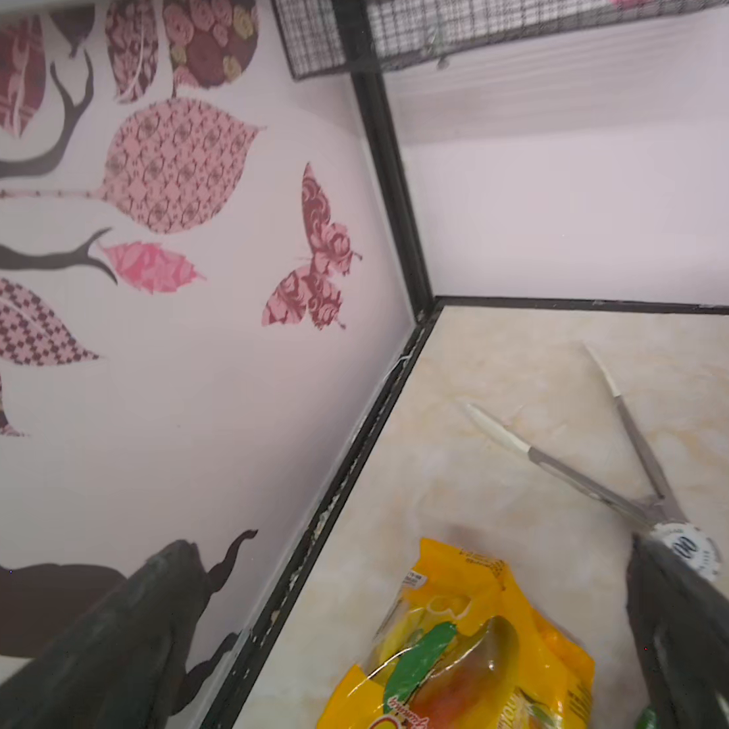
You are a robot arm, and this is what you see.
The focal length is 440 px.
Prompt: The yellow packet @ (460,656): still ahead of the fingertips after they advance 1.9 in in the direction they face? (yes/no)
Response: yes

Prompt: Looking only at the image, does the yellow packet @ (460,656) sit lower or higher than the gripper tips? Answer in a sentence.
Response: In the image, the yellow packet @ (460,656) appears lower than the gripper tips.

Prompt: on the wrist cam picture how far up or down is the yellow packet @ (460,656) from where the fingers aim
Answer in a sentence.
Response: In the eye-in-hand camera, the up/down gap between the gripper's aim and the yellow packet @ (460,656) is 8.5 in down.

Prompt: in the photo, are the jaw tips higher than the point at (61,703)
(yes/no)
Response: Yes.

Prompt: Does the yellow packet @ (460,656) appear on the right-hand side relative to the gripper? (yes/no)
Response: yes

